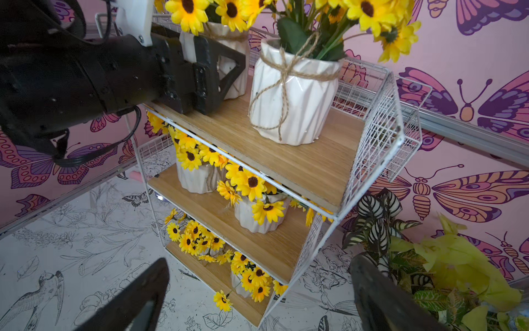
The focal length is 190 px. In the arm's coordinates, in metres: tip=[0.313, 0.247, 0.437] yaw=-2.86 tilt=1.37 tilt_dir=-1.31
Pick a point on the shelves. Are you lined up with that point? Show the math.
Shelves: at (300, 161)
Where the gripper would land if lowered vertically: below the picture
Offset right in the picture ≈ 0.040 m
Offset up in the picture ≈ 0.103 m
Picture right, in the arm's axes = (cos(yaw), sin(yaw)) = (cos(-2.86), sin(-2.86)) = (-0.961, -0.278)
Picture up, in the arm's axes = (-sin(yaw), cos(yaw)) = (0.278, -0.961)
Move = offset right × picture right + offset up × picture up = 0.040 × (-0.961, -0.278) + 0.103 × (0.278, -0.961) = (-0.010, -0.110) m
Goal = tip + move = (0.313, 0.247) + (-0.010, -0.110) = (0.303, 0.137) m
Length of the move = √((-0.010)² + (-0.110)²) = 0.110 m
Lined up (within 0.02 m)? 0.110 ≥ 0.02, so no
